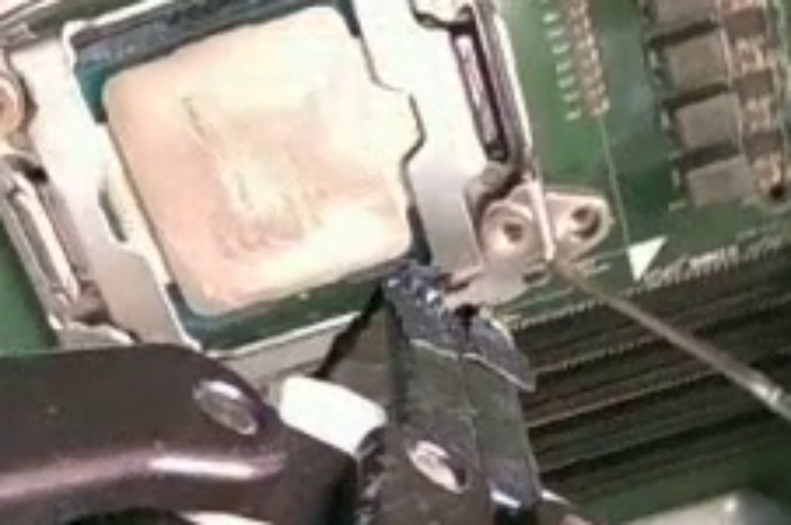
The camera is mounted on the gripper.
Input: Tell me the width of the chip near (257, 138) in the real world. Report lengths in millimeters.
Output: Approximately 45 millimeters.
